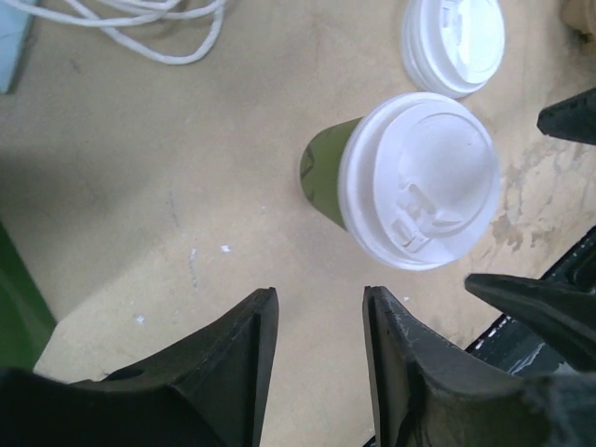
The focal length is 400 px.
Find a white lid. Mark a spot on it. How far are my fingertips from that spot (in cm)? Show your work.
Where the fingertips would meet: pixel (322, 295), depth ≈ 14.8 cm
White lid: pixel (420, 183), depth ≈ 19.2 cm
Ahead = object depth - fingertip depth = 19.2 - 14.8 = 4.4 cm
Right of the fingertips ≈ 4.5 cm
Down from the fingertips ≈ -4.6 cm
Total distance = √(ahead² + right² + down²) = √(4.4² + 4.5² + (-4.6)²) = 7.8 cm
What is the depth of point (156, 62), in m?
0.24
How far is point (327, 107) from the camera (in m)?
0.29
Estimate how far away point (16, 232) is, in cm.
22.4
